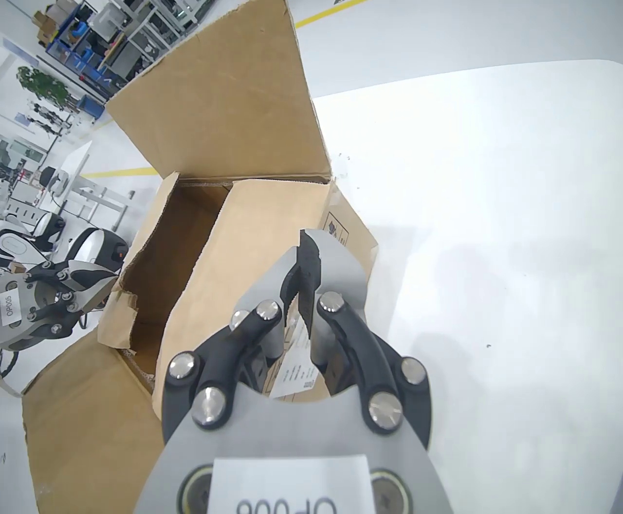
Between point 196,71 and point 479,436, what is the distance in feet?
1.328

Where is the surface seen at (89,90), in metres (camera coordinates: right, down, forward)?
(-4.099, -3.120, 4.162)

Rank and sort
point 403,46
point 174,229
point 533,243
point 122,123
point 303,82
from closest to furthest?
point 303,82 → point 533,243 → point 122,123 → point 174,229 → point 403,46

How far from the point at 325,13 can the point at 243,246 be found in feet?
7.768

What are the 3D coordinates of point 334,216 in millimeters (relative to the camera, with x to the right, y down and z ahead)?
(27, -29, 197)

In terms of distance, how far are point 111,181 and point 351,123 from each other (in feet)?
12.244

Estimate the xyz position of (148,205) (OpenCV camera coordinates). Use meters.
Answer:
(-1.435, -0.428, 2.156)

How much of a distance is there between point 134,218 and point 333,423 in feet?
9.017

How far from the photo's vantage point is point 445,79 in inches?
13.23

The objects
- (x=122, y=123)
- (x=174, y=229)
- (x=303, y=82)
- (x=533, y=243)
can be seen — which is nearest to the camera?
(x=303, y=82)

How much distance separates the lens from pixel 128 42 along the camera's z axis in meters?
3.674

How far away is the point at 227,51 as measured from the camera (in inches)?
5.88

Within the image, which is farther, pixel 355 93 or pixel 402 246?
pixel 355 93

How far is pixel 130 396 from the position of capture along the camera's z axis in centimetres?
21.9

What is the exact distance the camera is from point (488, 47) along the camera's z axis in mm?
930

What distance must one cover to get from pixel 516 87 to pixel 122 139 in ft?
14.789

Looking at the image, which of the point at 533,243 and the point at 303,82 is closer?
the point at 303,82

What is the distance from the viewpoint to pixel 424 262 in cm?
28.1

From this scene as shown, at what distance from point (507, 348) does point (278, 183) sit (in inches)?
10.76

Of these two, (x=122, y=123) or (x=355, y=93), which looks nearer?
(x=122, y=123)

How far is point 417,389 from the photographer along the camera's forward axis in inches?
2.50

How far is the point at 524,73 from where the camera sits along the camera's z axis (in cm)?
27.4

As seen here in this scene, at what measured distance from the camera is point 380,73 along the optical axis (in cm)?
121.4
